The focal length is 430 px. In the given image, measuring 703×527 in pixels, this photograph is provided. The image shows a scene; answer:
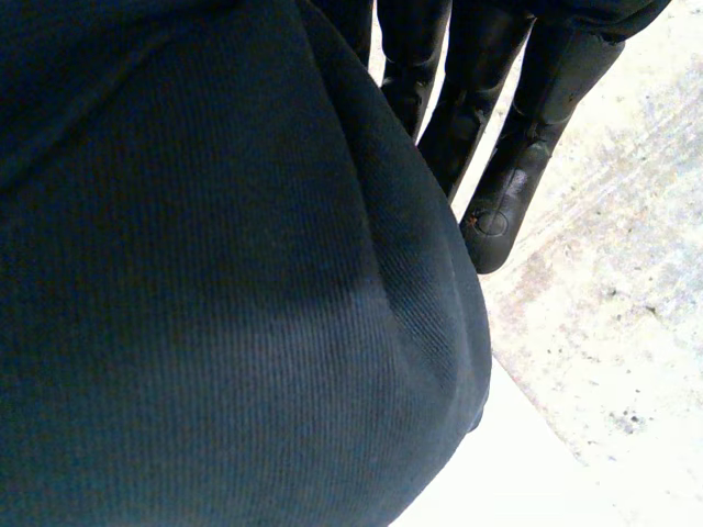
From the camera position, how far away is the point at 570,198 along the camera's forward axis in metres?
0.515

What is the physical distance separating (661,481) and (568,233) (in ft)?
0.904

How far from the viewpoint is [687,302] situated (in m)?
0.449

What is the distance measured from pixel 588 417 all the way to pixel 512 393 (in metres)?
0.090

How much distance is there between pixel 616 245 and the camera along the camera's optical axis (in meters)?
0.486

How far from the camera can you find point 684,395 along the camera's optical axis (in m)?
0.440

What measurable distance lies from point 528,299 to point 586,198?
0.136 m

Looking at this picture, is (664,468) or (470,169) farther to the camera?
(470,169)

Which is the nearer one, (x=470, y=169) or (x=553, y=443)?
(x=553, y=443)

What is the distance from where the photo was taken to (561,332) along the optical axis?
502mm

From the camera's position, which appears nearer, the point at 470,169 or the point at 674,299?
the point at 674,299

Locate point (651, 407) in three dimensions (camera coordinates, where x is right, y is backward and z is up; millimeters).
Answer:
(320, -451, -156)

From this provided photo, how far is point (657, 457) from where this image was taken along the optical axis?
0.444 metres

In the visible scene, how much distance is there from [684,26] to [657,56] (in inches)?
1.48

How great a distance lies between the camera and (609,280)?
485mm

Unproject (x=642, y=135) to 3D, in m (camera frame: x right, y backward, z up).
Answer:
(0.334, -0.487, 0.141)

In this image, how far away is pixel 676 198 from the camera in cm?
46.4
